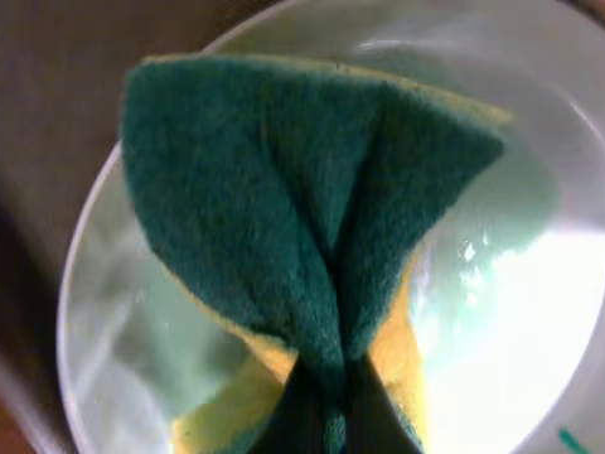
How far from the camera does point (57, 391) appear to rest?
0.13 m

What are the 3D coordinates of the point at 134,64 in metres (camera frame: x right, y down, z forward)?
(-0.044, -0.043, 0.112)

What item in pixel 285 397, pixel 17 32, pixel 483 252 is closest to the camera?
pixel 285 397

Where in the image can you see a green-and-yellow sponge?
(313,213)

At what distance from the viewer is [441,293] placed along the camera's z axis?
5.20 inches

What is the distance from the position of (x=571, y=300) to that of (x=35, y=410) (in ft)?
0.59

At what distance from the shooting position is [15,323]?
124 millimetres

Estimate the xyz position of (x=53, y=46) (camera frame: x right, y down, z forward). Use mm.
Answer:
(-64, -47, 111)

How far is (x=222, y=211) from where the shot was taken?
0.08 m

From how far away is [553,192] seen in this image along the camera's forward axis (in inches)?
5.07

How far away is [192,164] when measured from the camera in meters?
0.08

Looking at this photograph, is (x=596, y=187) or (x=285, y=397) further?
(x=596, y=187)

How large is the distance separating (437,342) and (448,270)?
26 mm

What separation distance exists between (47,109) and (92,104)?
1.1cm

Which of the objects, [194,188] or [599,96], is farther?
[599,96]

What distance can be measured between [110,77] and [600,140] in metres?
0.15

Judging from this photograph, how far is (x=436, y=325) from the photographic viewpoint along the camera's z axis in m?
0.14

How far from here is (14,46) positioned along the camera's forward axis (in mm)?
110
